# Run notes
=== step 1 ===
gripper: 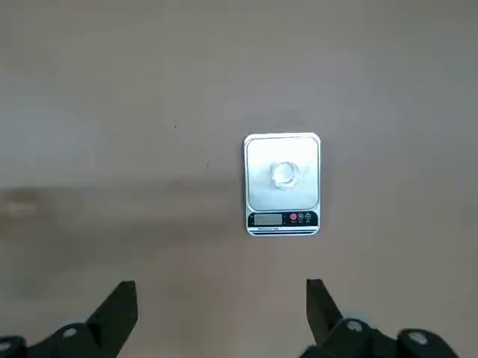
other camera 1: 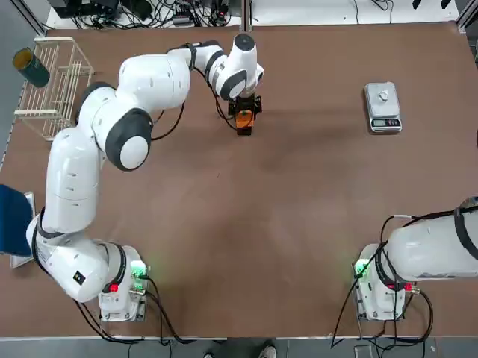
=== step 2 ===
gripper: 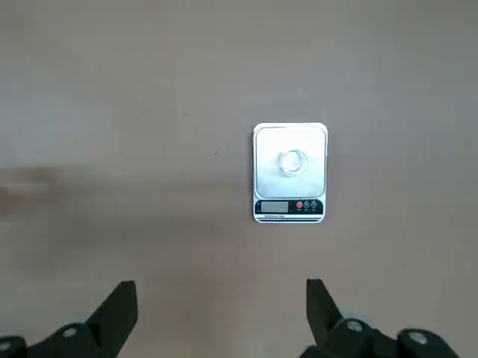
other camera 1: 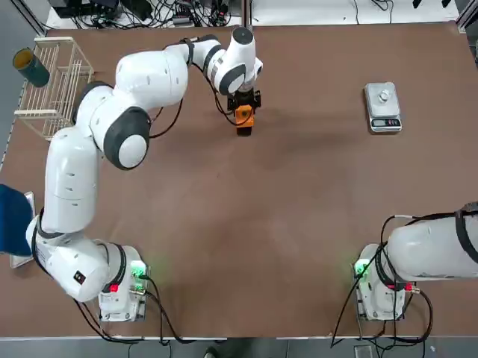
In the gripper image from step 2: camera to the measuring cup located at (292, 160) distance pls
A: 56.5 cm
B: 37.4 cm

A

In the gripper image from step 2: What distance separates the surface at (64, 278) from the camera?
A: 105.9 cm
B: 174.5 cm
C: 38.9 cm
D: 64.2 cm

D

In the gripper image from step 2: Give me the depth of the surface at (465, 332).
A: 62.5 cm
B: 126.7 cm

A

